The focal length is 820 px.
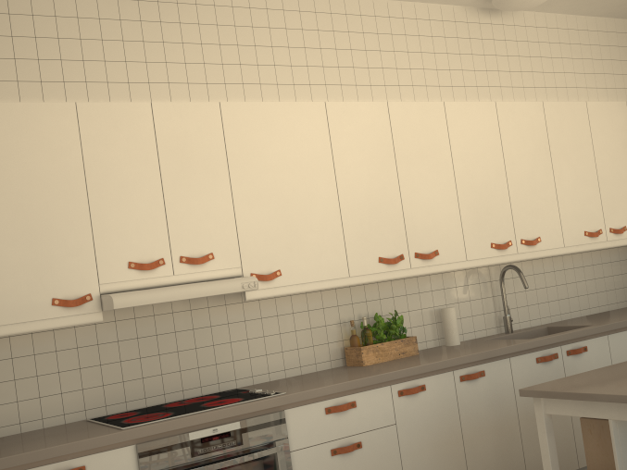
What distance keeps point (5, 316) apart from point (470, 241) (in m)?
2.53

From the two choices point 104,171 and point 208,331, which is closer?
point 104,171

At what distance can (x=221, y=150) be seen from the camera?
3.91m

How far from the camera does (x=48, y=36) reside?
355 centimetres

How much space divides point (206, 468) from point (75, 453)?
542 mm

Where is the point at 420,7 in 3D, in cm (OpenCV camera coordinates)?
(60, -129, 467)

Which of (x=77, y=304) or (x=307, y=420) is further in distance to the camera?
(x=307, y=420)

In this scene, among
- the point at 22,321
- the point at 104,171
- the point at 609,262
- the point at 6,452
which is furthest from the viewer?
the point at 609,262

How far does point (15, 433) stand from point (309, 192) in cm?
177

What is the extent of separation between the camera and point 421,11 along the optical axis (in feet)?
15.3

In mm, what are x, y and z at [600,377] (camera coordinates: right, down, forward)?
(1182, 585, 3360)

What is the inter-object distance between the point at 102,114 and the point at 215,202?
643mm

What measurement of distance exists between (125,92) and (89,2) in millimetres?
420

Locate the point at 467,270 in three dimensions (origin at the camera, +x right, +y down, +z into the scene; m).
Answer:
(0.95, 0.22, 5.05)

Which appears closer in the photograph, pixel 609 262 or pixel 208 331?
pixel 208 331

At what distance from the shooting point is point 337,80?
4.31 m

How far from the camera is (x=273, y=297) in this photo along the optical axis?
14.2ft

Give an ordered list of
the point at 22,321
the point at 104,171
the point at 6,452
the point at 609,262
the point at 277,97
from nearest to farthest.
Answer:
1. the point at 6,452
2. the point at 22,321
3. the point at 104,171
4. the point at 277,97
5. the point at 609,262

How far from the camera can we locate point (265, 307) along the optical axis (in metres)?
4.30

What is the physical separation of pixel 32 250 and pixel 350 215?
63.0 inches

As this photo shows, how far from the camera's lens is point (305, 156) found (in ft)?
13.6

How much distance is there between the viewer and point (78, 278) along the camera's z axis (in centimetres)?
348

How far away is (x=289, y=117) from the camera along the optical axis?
4124 millimetres
